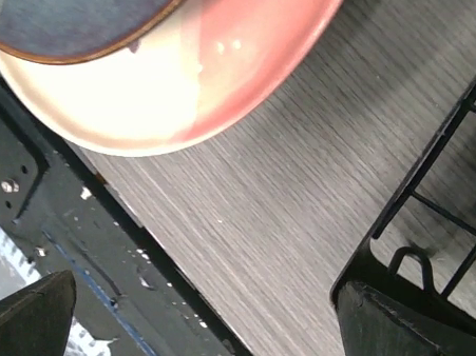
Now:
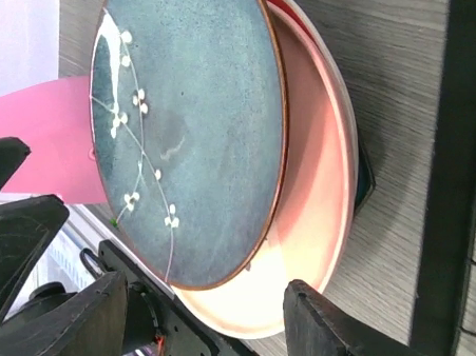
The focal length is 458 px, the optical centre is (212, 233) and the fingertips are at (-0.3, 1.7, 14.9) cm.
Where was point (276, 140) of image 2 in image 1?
out of view
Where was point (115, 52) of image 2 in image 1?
out of view
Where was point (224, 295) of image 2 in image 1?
[83, 84]
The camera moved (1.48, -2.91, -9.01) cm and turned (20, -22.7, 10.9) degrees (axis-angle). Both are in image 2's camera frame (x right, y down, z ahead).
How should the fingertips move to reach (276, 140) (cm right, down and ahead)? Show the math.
Match in image 1: out of view, so can't triangulate
Depth by eye: about 21.1 cm
Right of the camera = (x - centre x) * depth / focal length = (276 - 212) * 21.1 / 458 = 2.9 cm
Down from the camera = (y - centre y) * depth / focal length = (140 - 233) * 21.1 / 458 = -4.3 cm
From the fingertips = (right, down, depth) - fingertips = (2.9, -4.3, 21.1) - (-0.3, 1.7, 14.9) = (3.2, -6.0, 6.2) cm
Would closing now pinch that exact spot? no
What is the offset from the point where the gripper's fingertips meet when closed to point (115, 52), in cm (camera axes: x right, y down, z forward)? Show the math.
Match in image 1: out of view, so can't triangulate
Depth by eye: about 32.8 cm
Right of the camera = (x - centre x) * depth / focal length = (115 - 212) * 32.8 / 458 = -6.9 cm
Down from the camera = (y - centre y) * depth / focal length = (52 - 233) * 32.8 / 458 = -13.0 cm
From the fingertips = (right, down, depth) - fingertips = (-6.9, -13.0, 32.8) - (-0.3, 1.7, 14.9) = (-6.6, -14.7, 17.9) cm
Would closing now pinch that exact spot? no
